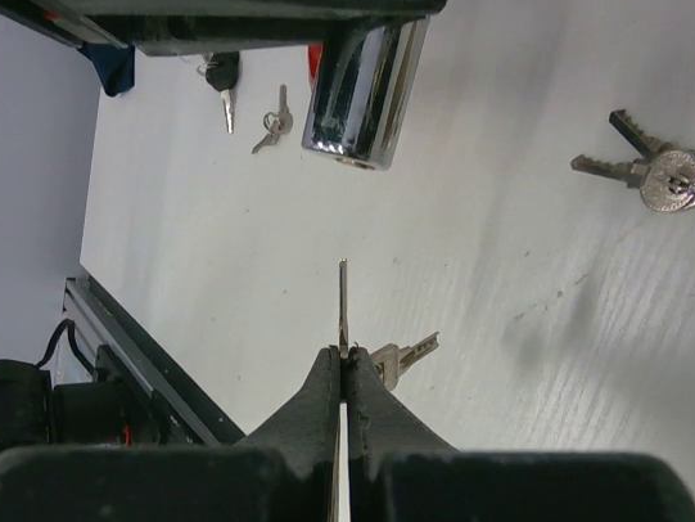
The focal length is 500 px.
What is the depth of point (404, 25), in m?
0.117
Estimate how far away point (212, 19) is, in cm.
12.6
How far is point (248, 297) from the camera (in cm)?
35.1
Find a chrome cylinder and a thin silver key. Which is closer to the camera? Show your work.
Chrome cylinder: pixel (368, 70), depth ≈ 11.8 cm
Thin silver key: pixel (632, 172), depth ≈ 16.7 cm
Depths: 11.8 < 16.7
Closer: chrome cylinder
